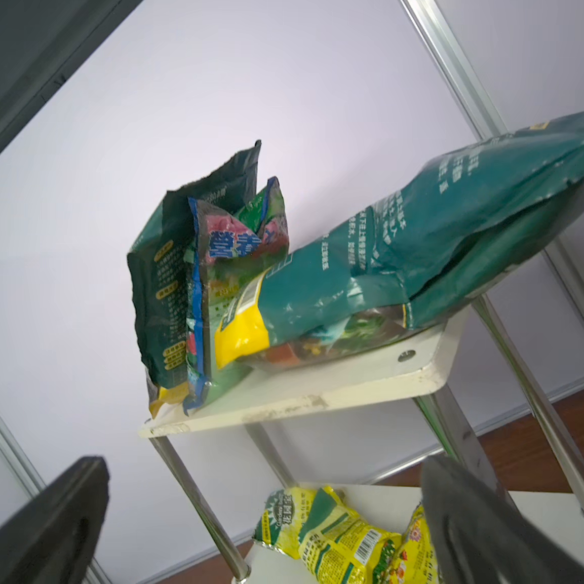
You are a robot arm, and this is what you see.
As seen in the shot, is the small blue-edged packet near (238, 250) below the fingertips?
No.
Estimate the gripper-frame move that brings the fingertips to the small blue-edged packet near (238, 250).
0.007 m to the left, 0.043 m down and 0.268 m forward.
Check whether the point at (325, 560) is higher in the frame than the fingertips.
No.
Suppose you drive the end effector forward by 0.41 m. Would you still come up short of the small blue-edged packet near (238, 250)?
No.
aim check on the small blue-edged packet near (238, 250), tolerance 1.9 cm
No.
